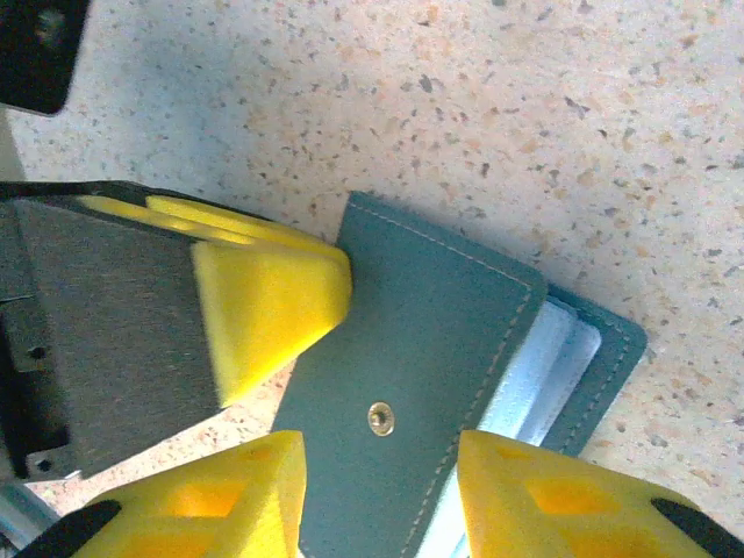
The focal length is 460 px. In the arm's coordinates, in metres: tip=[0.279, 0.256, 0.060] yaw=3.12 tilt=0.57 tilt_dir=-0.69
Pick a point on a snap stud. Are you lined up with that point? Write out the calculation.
Snap stud: pixel (380, 419)
Going straight down, the gripper lands at: (421, 412)
Offset right in the picture ≈ -0.012 m
Offset up in the picture ≈ -0.005 m
Picture right, in the arm's axes = (cos(yaw), sin(yaw)) = (cos(3.12), sin(3.12)) = (-1.000, 0.022)
Picture up, in the arm's axes = (-sin(yaw), cos(yaw)) = (-0.022, -1.000)
Move = offset right * picture right + offset up * picture up = -0.012 * (-1.000, 0.022) + (-0.005) * (-0.022, -1.000) = (0.012, 0.005) m
New position = tip + move = (0.279, 0.256) + (0.012, 0.005) = (0.291, 0.261) m
Distance to move = sqrt(0.012^2 + 0.005^2) = 0.013 m
Lined up (within 0.02 m)? 0.013 < 0.02, so yes
